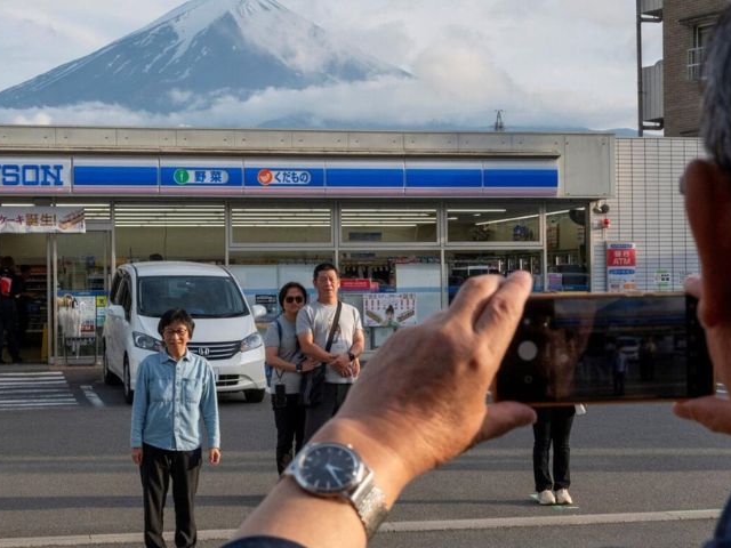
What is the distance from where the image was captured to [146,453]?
7.05 meters

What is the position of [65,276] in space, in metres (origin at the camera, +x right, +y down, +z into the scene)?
(-5.36, 0.05, 21.04)

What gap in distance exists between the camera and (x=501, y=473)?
10141mm

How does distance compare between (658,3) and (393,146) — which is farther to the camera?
(658,3)

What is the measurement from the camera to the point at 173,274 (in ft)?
56.3

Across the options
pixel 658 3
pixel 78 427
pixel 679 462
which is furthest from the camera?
pixel 658 3

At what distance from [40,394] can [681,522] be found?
1115 cm

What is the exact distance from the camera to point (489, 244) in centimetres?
2273

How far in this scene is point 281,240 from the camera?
2200 cm

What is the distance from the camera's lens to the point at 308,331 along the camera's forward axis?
882 cm

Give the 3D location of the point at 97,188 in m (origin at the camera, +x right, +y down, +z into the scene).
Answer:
(-4.72, -1.50, 20.74)

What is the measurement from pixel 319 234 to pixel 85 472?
12.4 meters

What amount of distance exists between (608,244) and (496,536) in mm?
15970

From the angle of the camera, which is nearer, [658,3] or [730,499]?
[730,499]

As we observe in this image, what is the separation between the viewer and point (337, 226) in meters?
22.3

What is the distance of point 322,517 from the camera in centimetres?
123

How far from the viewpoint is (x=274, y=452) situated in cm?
1133

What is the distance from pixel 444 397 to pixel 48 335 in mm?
20739

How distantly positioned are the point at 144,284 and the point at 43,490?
785 cm

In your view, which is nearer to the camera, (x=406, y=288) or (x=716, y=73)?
(x=716, y=73)

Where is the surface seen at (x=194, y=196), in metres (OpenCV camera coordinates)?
(-3.10, -1.40, 21.40)

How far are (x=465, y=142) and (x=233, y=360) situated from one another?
8642mm

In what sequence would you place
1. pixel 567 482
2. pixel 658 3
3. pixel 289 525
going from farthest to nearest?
pixel 658 3
pixel 567 482
pixel 289 525
